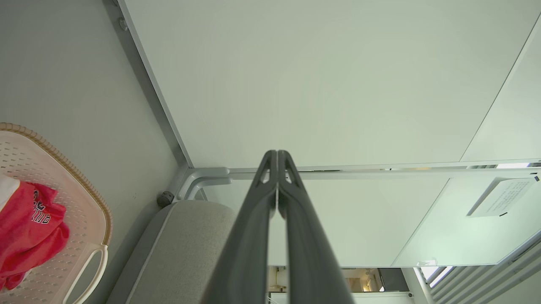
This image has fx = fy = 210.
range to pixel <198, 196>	1.024 m.
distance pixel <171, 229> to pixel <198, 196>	0.396 m.
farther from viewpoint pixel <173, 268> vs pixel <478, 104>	Pixel <478, 104>.
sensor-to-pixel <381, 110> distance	0.709 m.
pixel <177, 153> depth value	0.954 m.
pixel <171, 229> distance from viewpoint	0.631 m.
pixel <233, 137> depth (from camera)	0.818 m.
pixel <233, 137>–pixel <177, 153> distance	0.325 m.
